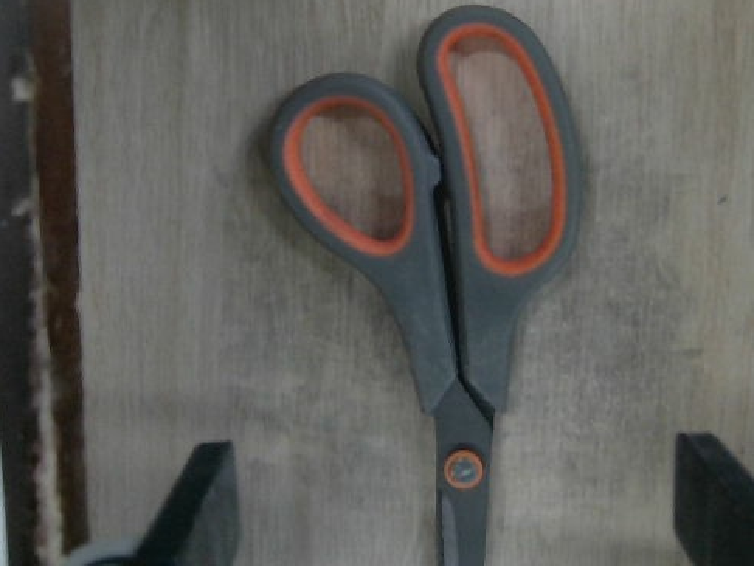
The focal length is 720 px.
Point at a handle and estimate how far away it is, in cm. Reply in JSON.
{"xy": [495, 286], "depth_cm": 18.6}
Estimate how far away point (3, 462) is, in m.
0.115
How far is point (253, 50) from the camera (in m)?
0.189
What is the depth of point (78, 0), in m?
0.191
